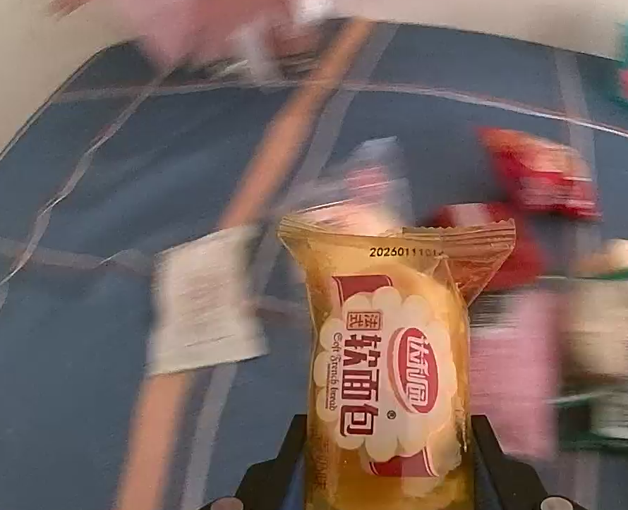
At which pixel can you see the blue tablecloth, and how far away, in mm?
(35, 325), 269 mm

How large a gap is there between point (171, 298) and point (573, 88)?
0.389 m

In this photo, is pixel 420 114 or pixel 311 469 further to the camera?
pixel 420 114

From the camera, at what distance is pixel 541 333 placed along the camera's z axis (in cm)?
17.8

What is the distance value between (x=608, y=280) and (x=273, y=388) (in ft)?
0.590

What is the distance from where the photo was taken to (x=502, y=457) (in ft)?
0.274

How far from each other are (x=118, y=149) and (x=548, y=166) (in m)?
0.358

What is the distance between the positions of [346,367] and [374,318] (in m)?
0.014

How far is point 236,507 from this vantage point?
74 millimetres

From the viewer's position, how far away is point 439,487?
8.7cm

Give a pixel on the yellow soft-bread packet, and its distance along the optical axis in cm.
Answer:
(392, 374), 9.7 cm

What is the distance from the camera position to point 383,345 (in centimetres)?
10.0

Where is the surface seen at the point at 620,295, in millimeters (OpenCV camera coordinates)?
(145, 15, 169)

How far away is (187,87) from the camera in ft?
1.376

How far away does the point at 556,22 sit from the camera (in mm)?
379

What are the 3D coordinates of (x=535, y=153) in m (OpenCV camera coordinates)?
(0.128, -0.064, 0.229)

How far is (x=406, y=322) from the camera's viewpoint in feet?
0.335

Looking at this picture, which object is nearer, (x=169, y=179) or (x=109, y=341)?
(x=109, y=341)
